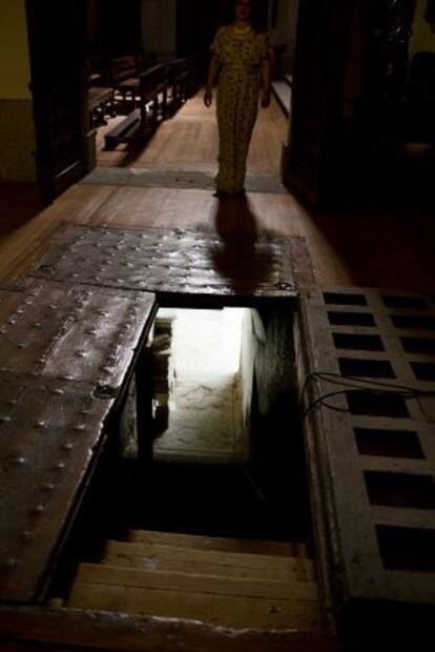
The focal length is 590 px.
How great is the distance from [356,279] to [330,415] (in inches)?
60.1

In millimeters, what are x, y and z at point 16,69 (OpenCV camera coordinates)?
(-1727, -2196, 5078)

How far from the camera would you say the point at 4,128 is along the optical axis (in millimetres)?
5270

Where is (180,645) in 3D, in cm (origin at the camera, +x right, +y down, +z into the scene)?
(-9, 77, 143)

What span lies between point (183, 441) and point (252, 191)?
2.47 meters

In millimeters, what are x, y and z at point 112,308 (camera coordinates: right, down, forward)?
(-541, -90, 3062)

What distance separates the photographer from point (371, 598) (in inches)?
60.1

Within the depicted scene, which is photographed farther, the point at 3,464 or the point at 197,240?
the point at 197,240

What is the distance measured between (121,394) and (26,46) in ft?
12.7

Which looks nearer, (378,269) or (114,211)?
(378,269)

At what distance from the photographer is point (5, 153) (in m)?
5.35

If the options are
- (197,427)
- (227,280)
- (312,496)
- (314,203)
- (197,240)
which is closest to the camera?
(312,496)

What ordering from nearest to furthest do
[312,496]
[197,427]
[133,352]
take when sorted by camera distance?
1. [312,496]
2. [133,352]
3. [197,427]

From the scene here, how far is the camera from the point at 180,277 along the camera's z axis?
3453mm

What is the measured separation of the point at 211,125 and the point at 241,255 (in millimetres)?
5791

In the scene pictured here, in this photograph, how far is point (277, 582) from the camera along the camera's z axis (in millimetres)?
1732

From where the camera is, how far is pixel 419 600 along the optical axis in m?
1.53

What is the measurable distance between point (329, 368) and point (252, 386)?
2.92 m

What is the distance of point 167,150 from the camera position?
7.25m

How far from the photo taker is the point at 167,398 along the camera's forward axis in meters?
6.24

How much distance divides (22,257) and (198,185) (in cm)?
228

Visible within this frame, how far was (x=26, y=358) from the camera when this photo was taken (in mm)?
2600
